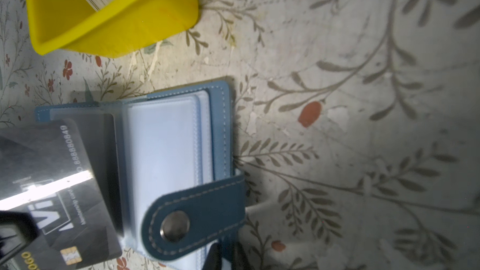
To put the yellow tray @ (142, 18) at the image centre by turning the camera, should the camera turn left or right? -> Left
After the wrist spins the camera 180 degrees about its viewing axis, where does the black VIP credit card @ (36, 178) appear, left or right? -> Right
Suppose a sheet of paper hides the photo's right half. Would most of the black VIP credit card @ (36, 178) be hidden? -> No
